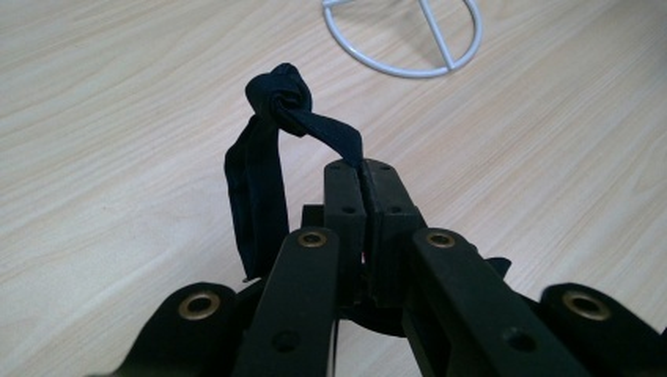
Farther one, the point at (485, 46) or the black fabric strap near (255, 189)?
A. the black fabric strap near (255, 189) B. the point at (485, 46)
B
Farther one, the knot near (280, 95) or the point at (329, 157)?
A. the point at (329, 157) B. the knot near (280, 95)
A
Let me know the depth of the point at (510, 192).
A. 13.2 centimetres B. 3.9 centimetres C. 7.2 centimetres D. 24.2 centimetres
D
Tell me how far into the scene the point at (574, 219) sits, measured from the camera.
A. 10.5 centimetres B. 15.9 centimetres C. 6.9 centimetres D. 24.1 centimetres
D
What distance is the point at (82, 60) from the camera at?
A. 7.1 centimetres B. 44.2 centimetres C. 13.1 centimetres D. 24.0 centimetres
D
Can you estimate how far the knot near (280, 95) is from the point at (574, 219)?
A. 23.5 centimetres B. 46.1 centimetres
A
What's the depth to the point at (438, 209)?
A. 23.0 centimetres B. 43.6 centimetres
A
Could you estimate how far the point at (191, 126) is from the camera?
A. 23.1 centimetres B. 77.7 centimetres C. 34.6 centimetres D. 51.8 centimetres
A
